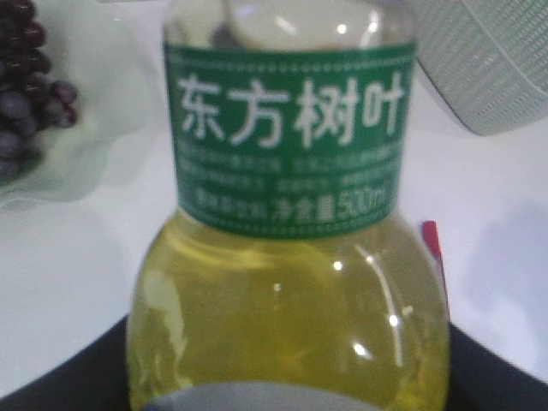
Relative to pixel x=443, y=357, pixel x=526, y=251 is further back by 0.348 metres.
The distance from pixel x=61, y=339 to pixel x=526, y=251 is 0.420 metres.
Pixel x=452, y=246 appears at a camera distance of 0.401 metres.
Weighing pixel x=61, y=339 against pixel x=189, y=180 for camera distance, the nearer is pixel x=61, y=339.
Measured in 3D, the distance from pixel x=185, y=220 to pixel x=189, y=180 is 0.035 metres.
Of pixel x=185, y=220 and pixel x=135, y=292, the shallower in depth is pixel x=135, y=292.
